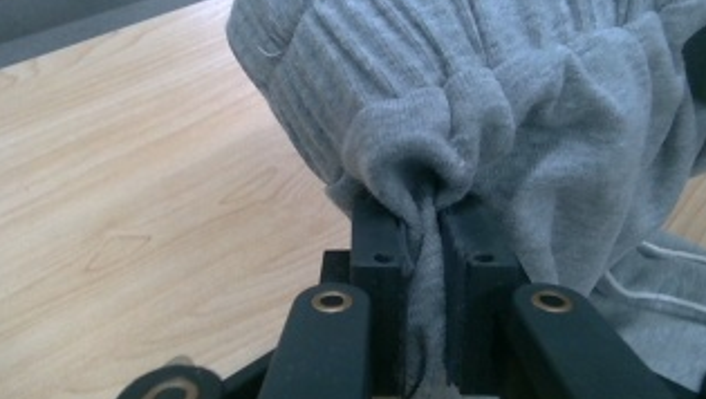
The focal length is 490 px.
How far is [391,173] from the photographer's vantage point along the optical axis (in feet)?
0.303

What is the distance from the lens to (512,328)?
7.0cm

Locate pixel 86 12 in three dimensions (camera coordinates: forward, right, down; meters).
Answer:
(1.434, -0.783, -0.550)

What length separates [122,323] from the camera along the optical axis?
214 millimetres

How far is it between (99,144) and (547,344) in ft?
0.931

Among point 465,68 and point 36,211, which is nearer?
point 465,68

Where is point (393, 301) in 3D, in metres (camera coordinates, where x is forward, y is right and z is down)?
(0.079, 0.007, 0.017)

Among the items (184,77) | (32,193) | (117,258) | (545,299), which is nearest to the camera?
(545,299)

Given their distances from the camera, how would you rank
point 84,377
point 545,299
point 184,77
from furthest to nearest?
point 184,77 > point 84,377 > point 545,299

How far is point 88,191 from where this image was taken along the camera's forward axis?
26.0cm

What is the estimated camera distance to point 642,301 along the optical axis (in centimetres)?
20.6

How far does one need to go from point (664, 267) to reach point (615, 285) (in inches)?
1.10

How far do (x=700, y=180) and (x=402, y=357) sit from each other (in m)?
0.269

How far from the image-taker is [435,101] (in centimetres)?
9.1

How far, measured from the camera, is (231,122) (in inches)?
11.63

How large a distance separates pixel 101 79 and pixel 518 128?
302 millimetres

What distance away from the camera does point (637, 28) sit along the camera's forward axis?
100 millimetres

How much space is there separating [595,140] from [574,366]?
57 mm

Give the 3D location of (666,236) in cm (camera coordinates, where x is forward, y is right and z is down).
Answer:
(23.3, 15.4, 1.8)

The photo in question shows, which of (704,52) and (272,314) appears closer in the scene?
(704,52)

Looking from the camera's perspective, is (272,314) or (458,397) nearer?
(458,397)

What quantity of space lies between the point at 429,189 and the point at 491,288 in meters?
0.025

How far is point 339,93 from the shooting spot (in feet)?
0.307
